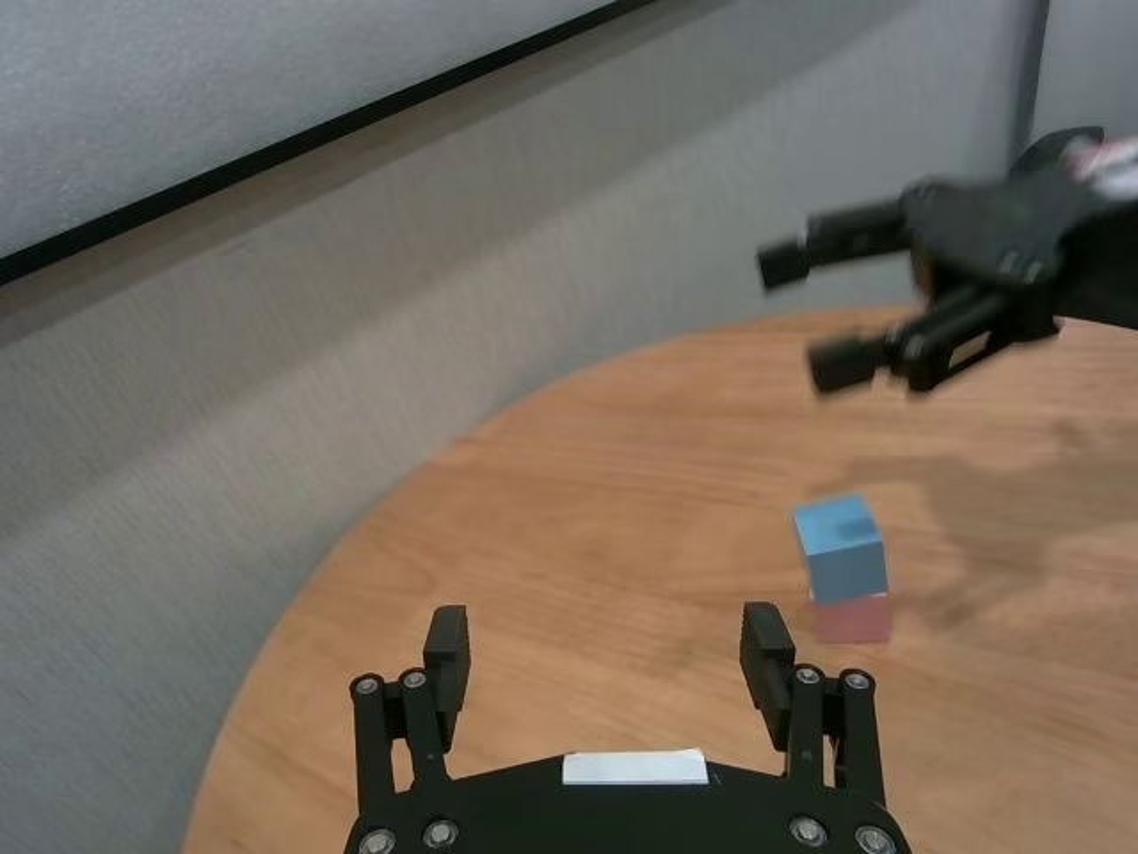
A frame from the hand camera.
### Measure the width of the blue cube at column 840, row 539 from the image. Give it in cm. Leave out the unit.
2.9

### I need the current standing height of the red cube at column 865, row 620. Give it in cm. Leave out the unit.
2.6

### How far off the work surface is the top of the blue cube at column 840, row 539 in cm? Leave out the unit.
6.0

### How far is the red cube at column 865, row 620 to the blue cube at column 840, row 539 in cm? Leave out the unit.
4.4

